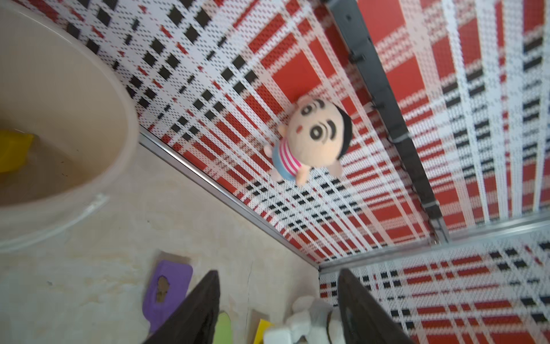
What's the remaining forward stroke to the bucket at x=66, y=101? 8.1 in
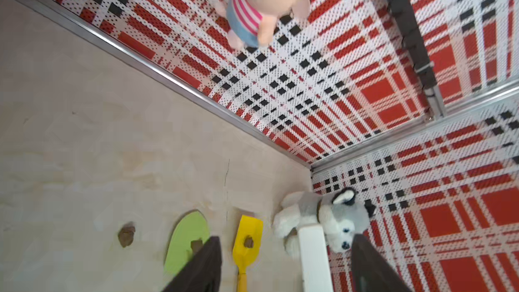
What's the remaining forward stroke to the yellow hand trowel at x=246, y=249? 8.9 in
